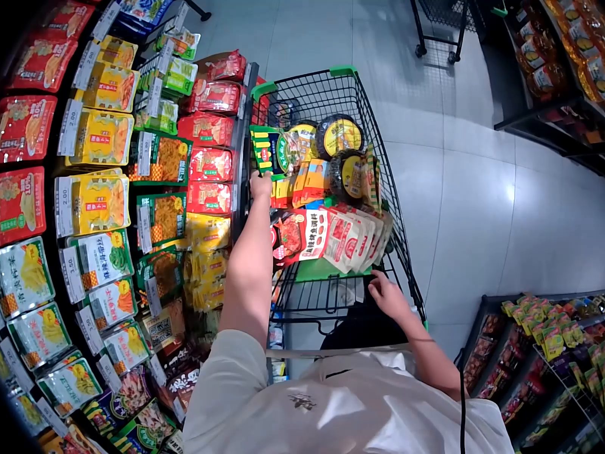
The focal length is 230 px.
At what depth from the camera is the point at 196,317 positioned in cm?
93.3

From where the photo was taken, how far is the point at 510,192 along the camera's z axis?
1.28 metres

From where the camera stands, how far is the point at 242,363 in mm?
259

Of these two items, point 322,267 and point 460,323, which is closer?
point 322,267

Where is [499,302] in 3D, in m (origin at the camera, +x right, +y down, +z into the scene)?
(1.449, 0.563, 1.189)

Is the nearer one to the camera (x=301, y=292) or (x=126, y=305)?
(x=126, y=305)

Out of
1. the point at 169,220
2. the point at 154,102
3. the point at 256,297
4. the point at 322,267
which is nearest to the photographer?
the point at 256,297

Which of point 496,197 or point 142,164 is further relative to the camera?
point 496,197

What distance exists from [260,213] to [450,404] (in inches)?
21.58

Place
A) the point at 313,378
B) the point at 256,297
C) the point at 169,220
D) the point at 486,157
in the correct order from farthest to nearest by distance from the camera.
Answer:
the point at 486,157
the point at 169,220
the point at 313,378
the point at 256,297

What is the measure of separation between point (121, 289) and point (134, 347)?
17.2cm

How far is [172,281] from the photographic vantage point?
692 mm

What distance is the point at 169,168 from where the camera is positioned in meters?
0.58

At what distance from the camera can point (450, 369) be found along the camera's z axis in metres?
0.35

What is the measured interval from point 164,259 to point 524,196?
237.9 cm

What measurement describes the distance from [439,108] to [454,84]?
0.29 meters

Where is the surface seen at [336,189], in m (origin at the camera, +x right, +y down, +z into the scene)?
(0.123, -0.139, 0.845)

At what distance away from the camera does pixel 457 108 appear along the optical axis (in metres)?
1.25

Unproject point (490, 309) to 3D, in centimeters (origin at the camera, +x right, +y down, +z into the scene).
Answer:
(143.2, 63.3, 127.0)

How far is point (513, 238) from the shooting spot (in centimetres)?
133.5

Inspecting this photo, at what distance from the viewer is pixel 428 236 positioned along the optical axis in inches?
56.09

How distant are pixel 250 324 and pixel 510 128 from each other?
2129mm

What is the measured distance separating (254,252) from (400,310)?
14.31 inches
